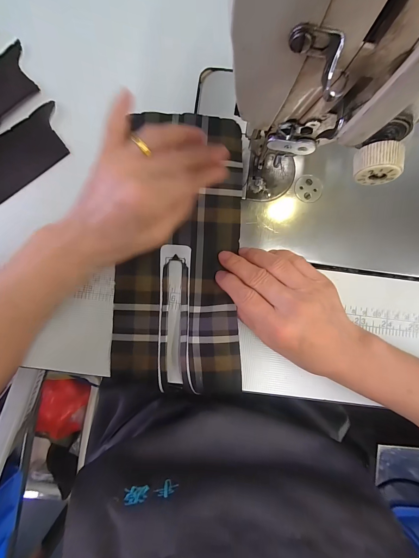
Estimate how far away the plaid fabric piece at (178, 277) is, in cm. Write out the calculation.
Opposite edges: (178, 113), (174, 388)
True size ≈ 25.1 cm
Size in the image = √((178 - 174)² + (388 - 113)²) = 275 px
Focal length ≈ 250 px
Depth = focal length · true size / size in the image = 250 · 25.1 / 275 = 22.8 cm
